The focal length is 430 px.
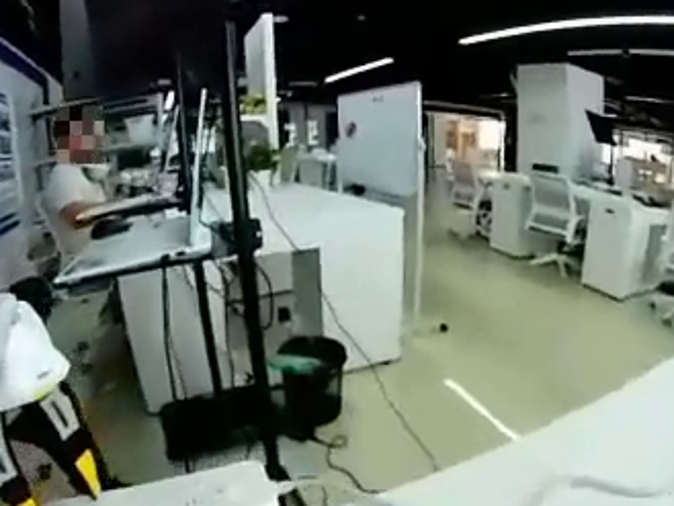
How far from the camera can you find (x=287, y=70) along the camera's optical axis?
4673mm

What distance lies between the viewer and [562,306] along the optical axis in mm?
2703

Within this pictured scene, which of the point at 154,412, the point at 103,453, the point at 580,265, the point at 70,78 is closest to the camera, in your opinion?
the point at 70,78

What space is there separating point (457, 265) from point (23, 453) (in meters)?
3.313

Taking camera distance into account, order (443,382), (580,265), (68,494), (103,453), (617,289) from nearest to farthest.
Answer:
(68,494) → (103,453) → (443,382) → (617,289) → (580,265)

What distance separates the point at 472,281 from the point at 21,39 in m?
4.879

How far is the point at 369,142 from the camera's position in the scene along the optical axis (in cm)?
243.1

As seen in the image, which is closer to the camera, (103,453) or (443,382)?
(103,453)

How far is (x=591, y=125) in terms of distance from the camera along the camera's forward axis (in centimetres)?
366.5

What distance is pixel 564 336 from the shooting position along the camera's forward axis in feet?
7.389

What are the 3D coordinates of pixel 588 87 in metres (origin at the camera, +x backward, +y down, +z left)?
(-4.620, -2.307, -3.196)

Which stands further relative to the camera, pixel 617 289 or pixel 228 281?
pixel 617 289

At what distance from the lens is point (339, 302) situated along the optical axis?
72.59 inches

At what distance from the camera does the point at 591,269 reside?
2.987m

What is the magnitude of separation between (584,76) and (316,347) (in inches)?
202.33

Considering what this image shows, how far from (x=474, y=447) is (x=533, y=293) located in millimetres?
1821

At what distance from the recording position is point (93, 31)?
808mm

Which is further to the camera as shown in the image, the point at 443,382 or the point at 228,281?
the point at 443,382

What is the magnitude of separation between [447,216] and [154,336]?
146.50 inches

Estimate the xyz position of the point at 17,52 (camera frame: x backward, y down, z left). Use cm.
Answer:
(-314.4, -225.6, 310.7)

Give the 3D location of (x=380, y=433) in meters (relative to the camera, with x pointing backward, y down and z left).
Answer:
(-1.502, 0.665, -0.165)

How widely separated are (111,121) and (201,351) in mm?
3329

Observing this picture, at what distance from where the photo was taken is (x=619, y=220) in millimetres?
2718
